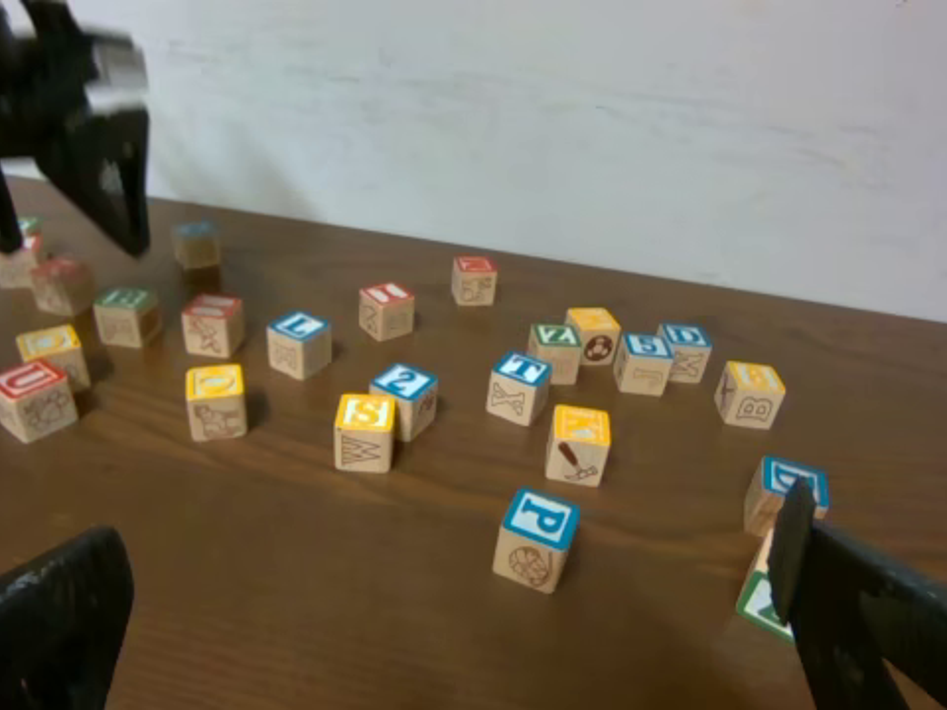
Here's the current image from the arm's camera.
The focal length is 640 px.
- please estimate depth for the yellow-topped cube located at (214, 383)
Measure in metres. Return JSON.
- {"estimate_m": 0.354}
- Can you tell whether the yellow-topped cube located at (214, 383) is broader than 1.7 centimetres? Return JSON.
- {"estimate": true}
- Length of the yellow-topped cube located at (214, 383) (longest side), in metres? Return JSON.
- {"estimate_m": 0.041}
